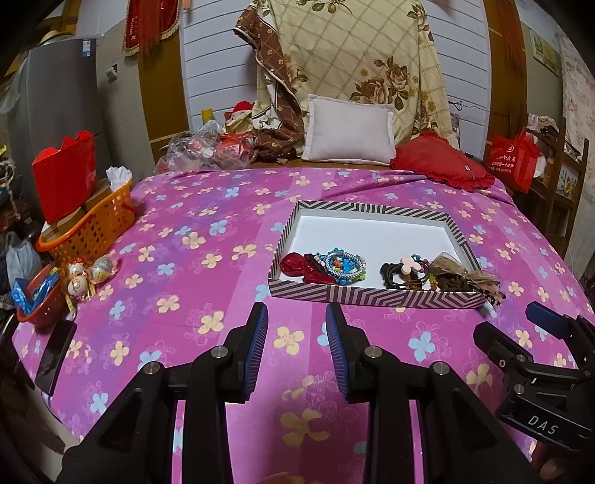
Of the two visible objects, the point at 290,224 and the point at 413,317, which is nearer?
the point at 413,317

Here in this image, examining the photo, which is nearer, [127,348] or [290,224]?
[127,348]

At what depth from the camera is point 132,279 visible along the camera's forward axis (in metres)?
0.346

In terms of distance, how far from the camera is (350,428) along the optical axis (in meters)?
0.170

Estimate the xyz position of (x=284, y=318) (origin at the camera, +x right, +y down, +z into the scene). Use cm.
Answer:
(-1.8, 8.8, 28.5)

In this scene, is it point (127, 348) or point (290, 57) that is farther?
point (290, 57)

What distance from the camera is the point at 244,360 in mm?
77

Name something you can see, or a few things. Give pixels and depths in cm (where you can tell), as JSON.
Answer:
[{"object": "striped shallow box", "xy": [372, 297], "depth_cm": 27.6}, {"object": "red bag", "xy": [65, 175]}, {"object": "dark phone", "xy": [56, 354]}, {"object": "red bowl", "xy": [35, 298]}, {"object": "pale flower clip", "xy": [407, 262], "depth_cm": 31.8}, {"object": "red scrunchie", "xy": [298, 265], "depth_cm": 33.6}]

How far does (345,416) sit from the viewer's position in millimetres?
181

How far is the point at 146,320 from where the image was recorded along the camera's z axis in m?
0.279

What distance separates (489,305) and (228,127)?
115.8 cm

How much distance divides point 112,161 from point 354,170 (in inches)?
68.15

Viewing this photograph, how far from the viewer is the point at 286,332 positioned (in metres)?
0.268

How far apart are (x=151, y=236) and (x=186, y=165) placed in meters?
0.475

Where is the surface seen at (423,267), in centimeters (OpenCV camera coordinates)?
(20.0, 2.7, 32.6)

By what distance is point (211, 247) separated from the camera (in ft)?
1.351

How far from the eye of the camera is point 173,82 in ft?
2.974

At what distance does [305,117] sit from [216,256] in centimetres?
86.1
